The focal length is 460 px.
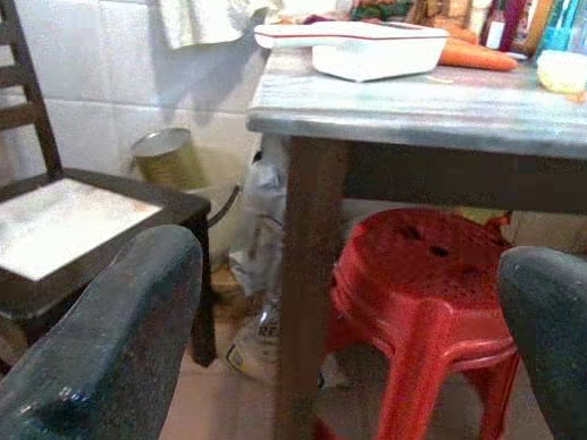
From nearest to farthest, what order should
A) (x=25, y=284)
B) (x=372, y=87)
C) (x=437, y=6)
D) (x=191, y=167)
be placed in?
1. (x=372, y=87)
2. (x=25, y=284)
3. (x=437, y=6)
4. (x=191, y=167)

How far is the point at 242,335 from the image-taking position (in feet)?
3.321

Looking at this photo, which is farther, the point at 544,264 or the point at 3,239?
the point at 3,239

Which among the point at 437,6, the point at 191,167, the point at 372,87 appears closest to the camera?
the point at 372,87

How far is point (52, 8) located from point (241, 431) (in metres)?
0.989

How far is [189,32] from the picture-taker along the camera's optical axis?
0.980 metres

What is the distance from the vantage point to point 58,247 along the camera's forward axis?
0.748m

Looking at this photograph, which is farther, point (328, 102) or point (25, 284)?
point (25, 284)

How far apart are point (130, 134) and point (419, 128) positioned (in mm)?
934

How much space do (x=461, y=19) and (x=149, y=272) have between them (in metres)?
1.004

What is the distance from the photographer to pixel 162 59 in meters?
1.085

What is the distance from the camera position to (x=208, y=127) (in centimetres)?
115.9

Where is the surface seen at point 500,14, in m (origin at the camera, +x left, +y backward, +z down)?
(-0.412, -0.895, -0.410)

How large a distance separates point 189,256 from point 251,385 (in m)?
1.010

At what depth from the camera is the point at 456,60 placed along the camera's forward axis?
0.729m

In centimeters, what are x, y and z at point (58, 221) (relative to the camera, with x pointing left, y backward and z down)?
(40.3, -81.8, 0.3)

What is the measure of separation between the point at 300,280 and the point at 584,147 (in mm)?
330

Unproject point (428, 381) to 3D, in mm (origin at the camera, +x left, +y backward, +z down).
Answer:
(-186, -617, 222)

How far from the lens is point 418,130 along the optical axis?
0.415 metres

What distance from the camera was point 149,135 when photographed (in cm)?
111.3

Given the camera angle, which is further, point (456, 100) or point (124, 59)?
point (124, 59)

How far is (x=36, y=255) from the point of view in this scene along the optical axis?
0.729 meters

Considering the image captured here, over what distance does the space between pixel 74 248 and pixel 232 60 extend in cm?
56.7
